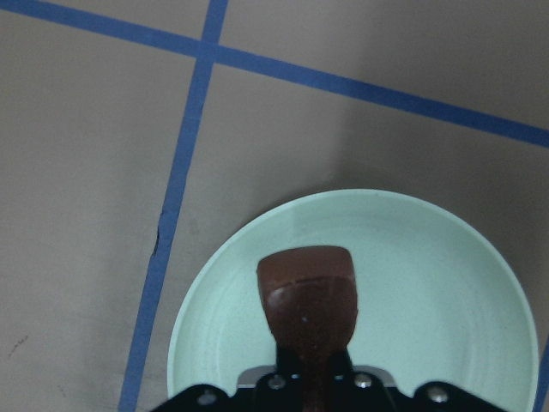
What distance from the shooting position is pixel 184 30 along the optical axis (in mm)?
219

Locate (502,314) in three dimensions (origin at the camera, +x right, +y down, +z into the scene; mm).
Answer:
(124, 60, 219)

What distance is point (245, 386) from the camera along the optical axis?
121mm

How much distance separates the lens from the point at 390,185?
22.8 centimetres

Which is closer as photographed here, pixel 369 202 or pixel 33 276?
pixel 369 202

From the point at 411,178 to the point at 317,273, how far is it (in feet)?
0.403

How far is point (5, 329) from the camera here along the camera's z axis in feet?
0.751

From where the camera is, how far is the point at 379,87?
0.734 feet

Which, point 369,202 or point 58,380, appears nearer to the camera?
point 369,202

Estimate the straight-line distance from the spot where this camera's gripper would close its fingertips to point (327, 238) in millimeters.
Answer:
76

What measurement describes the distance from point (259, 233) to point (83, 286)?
10.9 cm

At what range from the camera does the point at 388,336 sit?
0.759 feet

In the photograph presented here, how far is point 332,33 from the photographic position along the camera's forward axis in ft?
0.725

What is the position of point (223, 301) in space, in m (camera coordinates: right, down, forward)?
(-0.031, 0.054, 0.223)

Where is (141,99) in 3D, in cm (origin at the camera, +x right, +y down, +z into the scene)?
(-7.6, -5.9, 22.1)

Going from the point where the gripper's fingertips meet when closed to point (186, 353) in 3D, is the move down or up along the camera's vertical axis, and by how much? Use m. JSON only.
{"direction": "down", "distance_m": 0.021}

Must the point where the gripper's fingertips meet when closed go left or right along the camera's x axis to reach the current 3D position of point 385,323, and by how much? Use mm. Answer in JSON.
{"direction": "right", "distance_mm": 51}

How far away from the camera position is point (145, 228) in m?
0.226

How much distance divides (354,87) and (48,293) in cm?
21.1

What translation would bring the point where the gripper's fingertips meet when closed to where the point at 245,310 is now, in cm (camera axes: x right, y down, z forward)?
(-3.0, 0.1, 6.6)

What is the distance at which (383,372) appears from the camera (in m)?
0.130

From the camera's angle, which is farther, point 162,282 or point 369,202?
point 162,282

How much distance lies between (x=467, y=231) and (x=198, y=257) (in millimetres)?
147

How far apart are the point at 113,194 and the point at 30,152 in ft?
0.169

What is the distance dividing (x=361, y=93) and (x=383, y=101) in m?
0.013
